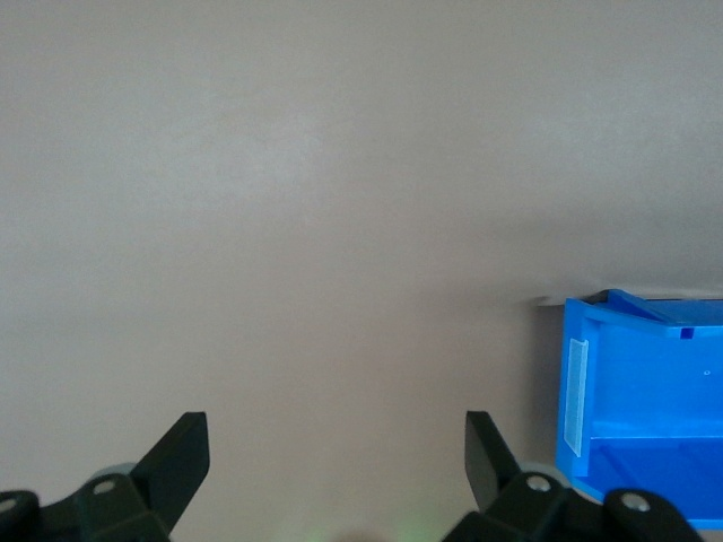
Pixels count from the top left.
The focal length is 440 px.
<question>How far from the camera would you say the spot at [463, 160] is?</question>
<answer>56.3 cm</answer>
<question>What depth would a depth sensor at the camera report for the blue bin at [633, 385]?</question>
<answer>60.3 cm</answer>
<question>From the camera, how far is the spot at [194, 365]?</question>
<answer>64.5 cm</answer>
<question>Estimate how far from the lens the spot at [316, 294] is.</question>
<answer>61.1 cm</answer>
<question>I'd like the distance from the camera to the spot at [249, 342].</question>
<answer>63.2 cm</answer>
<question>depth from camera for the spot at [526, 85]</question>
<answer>53.9 cm</answer>
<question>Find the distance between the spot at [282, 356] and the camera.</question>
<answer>63.2 cm</answer>
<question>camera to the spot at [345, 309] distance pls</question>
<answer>61.2 cm</answer>
